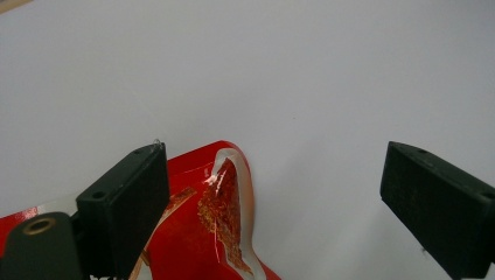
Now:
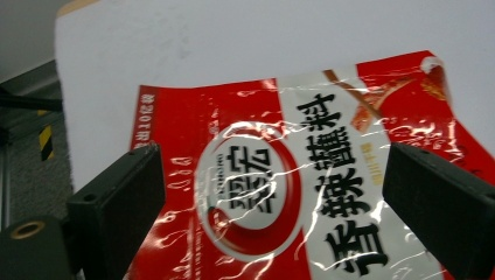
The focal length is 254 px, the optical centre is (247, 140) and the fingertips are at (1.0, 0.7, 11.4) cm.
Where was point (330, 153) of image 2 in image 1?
out of view
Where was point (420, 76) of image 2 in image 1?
[202, 187]
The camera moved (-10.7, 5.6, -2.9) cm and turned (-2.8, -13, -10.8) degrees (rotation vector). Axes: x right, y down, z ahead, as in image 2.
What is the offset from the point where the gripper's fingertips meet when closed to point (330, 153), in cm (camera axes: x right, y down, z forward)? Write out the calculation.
In image 1: out of view, so can't triangulate
Estimated depth ≈ 15.6 cm
Right of the camera = (x - centre x) · depth / focal length = (330 - 247) · 15.6 / 254 = 5.1 cm
Down from the camera = (y - centre y) · depth / focal length = (153 - 140) · 15.6 / 254 = 0.8 cm
From the fingertips = (right, down, depth) - fingertips = (5.1, 0.8, 15.6) - (1.0, 0.7, 11.4) = (4.1, 0.1, 4.2) cm
Would the fingertips close on that exact spot? no
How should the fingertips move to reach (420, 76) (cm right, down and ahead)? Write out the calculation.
In image 1: (202, 187)
Lens distortion: small
Without the rotation = (202, 187) rotated by (2.8, 13, 10.8) degrees = (253, 170)
Disparity in x = 253 - 420 = -167 px
Pixels from centre = 253 - 247 = 6 px
Depth = (focal length · move right - pixels from centre · move ahead) / disparity = (254 · (-10.7) - 6 · (-2.9)) / (-167) = (-2717.8 - (-17.4)) / (-167) = -2700.4 / (-167) = 16.2 cm
Right of the camera ≈ 11.2 cm
Down from the camera ≈ -4.1 cm
From the fingertips = (right, down, depth) - fingertips = (11.2, -4.1, 16.2) - (1.0, 0.7, 11.4) = (10.2, -4.8, 4.8) cm
Would the fingertips close on that exact spot? no
